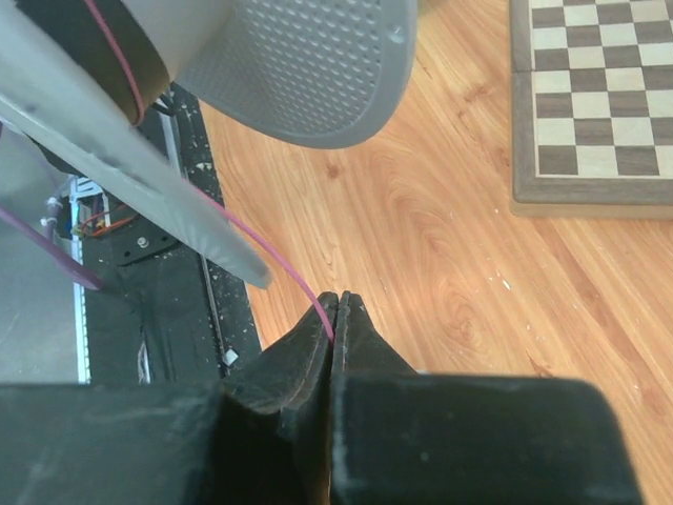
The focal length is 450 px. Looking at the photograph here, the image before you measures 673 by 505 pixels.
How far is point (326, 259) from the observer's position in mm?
412

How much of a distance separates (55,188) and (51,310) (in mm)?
152

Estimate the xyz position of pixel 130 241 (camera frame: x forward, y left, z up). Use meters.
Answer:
(0.457, 0.205, 0.011)

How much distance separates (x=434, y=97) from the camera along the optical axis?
46.5 cm

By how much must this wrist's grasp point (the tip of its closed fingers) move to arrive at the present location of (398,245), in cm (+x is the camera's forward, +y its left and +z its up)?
(25.3, -5.6, 2.3)

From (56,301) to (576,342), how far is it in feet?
1.555

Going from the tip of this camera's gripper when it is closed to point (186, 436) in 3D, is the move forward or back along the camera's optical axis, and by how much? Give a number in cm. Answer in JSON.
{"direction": "back", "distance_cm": 11.7}

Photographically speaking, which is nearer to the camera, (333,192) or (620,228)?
(620,228)

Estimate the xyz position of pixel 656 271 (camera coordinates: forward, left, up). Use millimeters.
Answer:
(343, -253, -15)

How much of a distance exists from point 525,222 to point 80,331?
0.419m

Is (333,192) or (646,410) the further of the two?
(333,192)

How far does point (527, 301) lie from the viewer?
1.169 feet

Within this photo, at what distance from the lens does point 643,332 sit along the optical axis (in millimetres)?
327

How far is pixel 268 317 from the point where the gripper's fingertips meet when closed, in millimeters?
260

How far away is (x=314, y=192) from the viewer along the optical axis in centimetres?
44.6

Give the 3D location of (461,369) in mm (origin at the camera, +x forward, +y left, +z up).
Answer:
(347, -97, -91)

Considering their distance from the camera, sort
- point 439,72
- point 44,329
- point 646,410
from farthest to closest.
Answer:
point 439,72
point 44,329
point 646,410

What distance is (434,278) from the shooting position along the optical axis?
1.252ft

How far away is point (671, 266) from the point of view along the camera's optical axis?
1.123 ft

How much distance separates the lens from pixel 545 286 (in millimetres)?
358

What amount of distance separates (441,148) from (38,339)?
42.7cm

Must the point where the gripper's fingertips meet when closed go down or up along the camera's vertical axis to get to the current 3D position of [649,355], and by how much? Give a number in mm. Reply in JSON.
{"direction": "down", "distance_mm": 58}

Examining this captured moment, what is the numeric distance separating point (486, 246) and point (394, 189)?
101 mm

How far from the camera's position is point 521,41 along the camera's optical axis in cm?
43.9

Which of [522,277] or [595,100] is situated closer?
[522,277]

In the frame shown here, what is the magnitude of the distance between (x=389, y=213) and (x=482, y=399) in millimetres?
390

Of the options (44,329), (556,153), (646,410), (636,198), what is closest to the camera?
(646,410)
